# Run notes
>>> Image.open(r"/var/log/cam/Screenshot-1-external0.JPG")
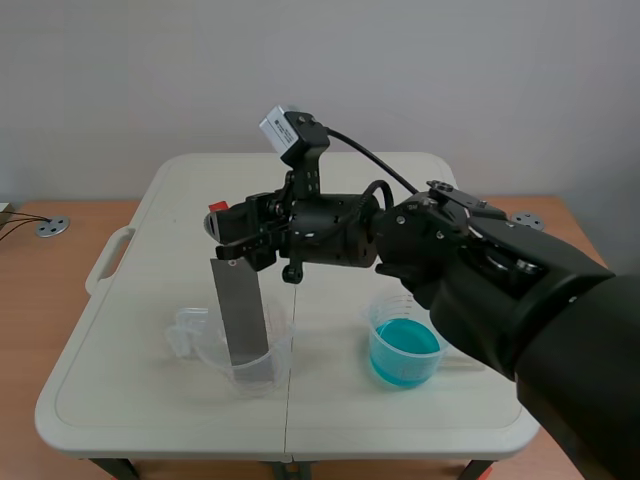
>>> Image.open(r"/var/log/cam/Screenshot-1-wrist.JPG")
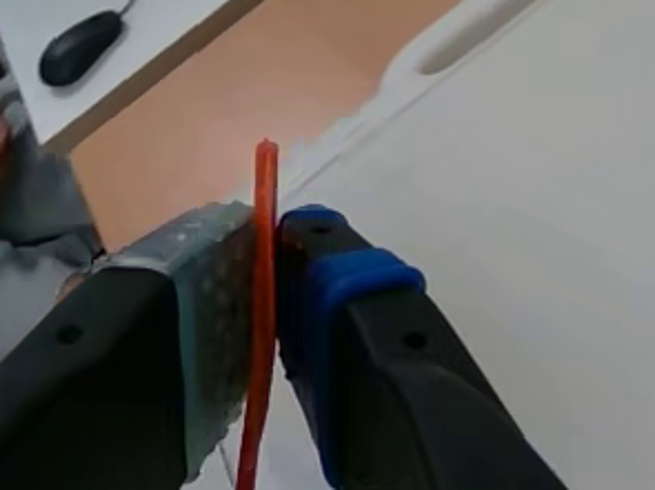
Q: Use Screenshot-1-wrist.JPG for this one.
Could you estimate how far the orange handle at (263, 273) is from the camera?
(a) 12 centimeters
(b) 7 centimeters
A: a
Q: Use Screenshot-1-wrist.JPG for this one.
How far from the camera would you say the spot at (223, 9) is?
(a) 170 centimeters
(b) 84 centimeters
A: b
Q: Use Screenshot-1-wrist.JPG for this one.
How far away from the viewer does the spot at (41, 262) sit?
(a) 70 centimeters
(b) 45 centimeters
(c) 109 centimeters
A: c
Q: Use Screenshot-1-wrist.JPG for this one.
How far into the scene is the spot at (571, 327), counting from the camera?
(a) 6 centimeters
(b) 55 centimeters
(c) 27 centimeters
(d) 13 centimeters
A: c
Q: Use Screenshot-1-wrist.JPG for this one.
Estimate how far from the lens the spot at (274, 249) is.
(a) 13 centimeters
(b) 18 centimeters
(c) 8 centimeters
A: a
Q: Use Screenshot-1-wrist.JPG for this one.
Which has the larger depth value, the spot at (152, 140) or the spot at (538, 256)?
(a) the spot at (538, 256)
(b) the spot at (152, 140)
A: b
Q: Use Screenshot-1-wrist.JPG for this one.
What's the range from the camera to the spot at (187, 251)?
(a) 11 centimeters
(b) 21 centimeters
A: a
